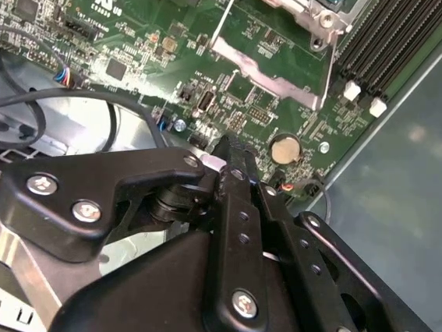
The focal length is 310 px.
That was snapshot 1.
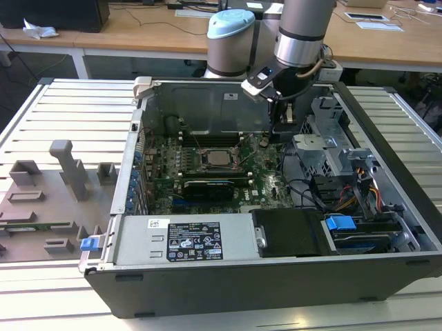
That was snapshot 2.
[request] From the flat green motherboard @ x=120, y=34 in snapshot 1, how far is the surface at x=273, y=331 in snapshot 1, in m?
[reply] That's roughly 0.178 m.
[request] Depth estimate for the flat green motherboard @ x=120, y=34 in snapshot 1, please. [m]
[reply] I'd estimate 0.183 m.
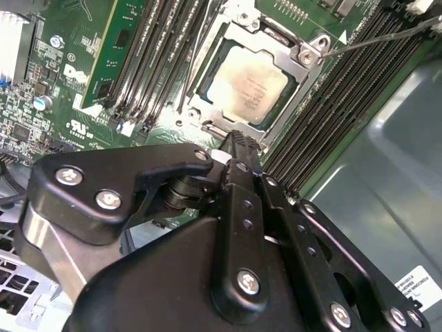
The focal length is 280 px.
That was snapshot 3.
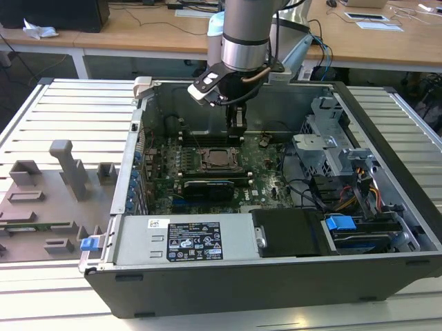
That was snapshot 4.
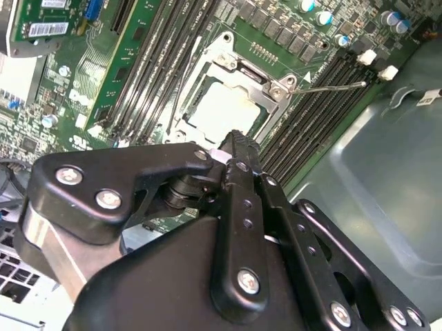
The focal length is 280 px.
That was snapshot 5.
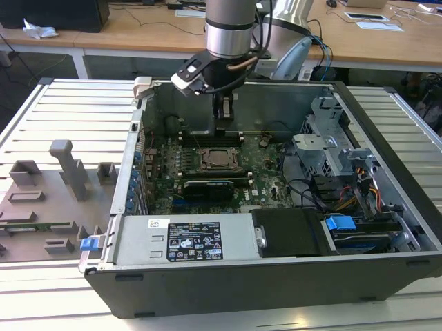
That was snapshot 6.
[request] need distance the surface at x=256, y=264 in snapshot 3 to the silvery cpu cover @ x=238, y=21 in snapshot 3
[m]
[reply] Roughly 0.145 m.
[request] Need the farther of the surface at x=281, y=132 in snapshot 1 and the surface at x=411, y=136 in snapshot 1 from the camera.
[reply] The surface at x=281, y=132 in snapshot 1 is farther.
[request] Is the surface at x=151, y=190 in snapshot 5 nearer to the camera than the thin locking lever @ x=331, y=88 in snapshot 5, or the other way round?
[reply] The surface at x=151, y=190 in snapshot 5 is closer.
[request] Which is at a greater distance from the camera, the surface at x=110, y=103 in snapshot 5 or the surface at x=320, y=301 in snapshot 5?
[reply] The surface at x=110, y=103 in snapshot 5 is further away.
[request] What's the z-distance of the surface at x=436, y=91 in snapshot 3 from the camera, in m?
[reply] 0.161 m or so.
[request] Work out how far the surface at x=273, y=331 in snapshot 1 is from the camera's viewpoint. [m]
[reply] Roughly 0.066 m.
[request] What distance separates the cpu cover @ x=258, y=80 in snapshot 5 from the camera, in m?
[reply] Its depth is about 0.200 m.
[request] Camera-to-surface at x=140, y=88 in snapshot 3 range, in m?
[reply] 0.186 m or so.
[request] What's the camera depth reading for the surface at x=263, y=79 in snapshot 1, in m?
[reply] 0.141 m from the camera.
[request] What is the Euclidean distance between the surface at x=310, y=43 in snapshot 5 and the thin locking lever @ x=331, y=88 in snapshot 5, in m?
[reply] Looks like 0.035 m.
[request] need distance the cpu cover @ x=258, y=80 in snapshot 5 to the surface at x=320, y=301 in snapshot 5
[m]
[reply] Somewhere around 0.164 m.
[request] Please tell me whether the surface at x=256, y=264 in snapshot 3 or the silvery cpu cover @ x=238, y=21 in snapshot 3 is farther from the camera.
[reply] The silvery cpu cover @ x=238, y=21 in snapshot 3, it's more distant.
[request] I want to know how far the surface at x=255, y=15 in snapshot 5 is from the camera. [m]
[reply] 0.181 m or so.
